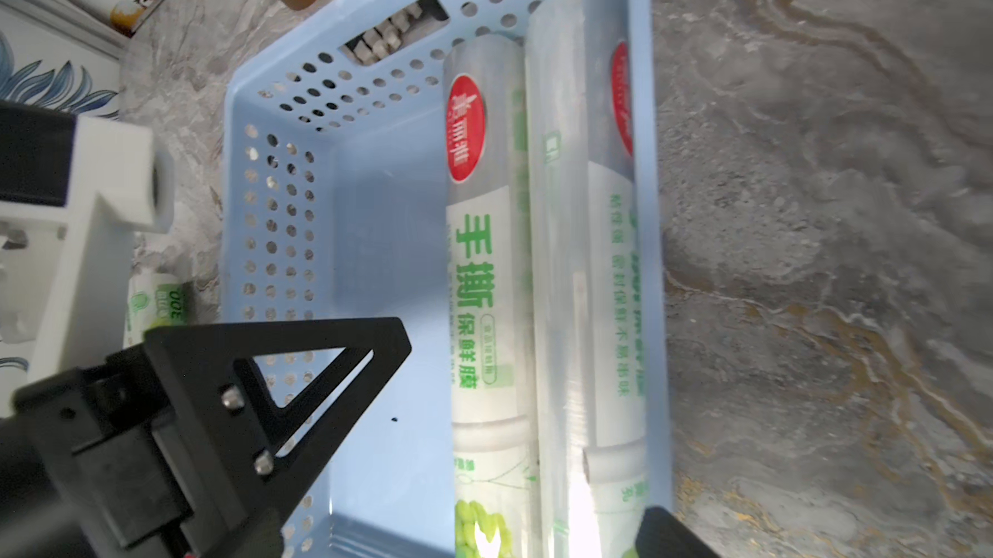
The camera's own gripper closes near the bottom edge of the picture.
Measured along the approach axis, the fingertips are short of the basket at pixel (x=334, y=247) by 24 centimeters.
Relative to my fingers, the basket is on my left.
